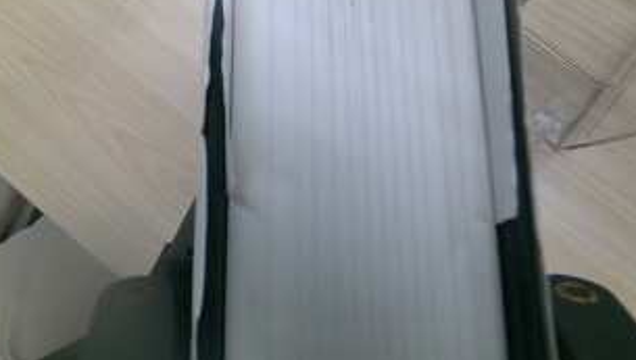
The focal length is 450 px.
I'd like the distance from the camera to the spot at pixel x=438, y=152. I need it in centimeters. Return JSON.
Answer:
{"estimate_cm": 7.4}
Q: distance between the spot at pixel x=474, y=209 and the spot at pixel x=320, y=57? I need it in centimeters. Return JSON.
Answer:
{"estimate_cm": 3.5}
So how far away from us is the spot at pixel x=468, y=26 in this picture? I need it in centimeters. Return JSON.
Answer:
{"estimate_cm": 7.8}
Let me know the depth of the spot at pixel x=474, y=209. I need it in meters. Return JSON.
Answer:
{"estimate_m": 0.072}
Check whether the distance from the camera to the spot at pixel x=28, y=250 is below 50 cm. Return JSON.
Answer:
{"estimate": true}
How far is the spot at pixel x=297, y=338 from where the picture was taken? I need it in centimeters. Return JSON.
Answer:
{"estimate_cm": 6.7}
